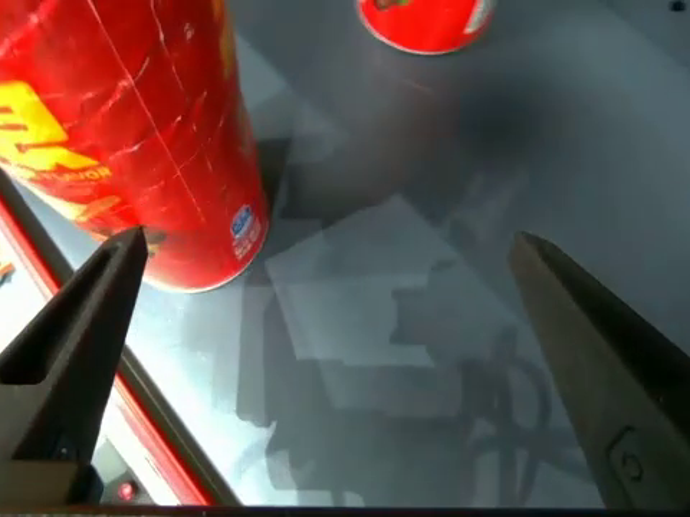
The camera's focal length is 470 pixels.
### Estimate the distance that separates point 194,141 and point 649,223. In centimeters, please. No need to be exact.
23cm

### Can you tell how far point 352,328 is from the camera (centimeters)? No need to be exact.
21cm

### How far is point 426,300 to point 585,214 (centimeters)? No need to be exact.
9cm

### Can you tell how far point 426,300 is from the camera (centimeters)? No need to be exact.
22cm

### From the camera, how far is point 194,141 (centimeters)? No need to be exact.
11cm

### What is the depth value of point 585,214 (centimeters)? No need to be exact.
24cm

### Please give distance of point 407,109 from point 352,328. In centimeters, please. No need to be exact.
12cm

